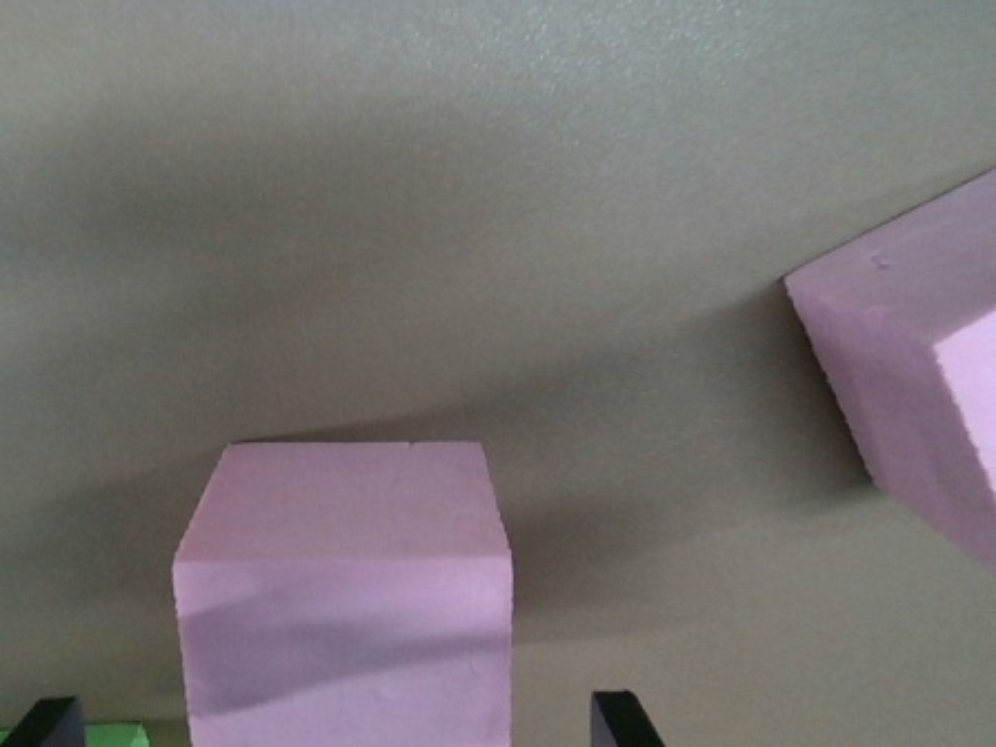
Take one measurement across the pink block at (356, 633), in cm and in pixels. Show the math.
Real size ≈ 6.2 cm
Edge pixels: (178, 633), (512, 633)
Size in the image = 512 − 178 = 334 px
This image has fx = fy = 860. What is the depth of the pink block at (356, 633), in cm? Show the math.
Distance = focal length × real size ÷ size in the image = 860 × 6.2 ÷ 334 = 16.0 cm
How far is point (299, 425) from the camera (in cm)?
20.8
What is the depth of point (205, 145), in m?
0.188
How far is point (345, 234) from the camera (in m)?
0.193
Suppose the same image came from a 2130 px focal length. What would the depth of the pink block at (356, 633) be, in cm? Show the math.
Distance = focal length × real size ÷ size in the image = 2130 × 6.2 ÷ 334 = 39.5 cm
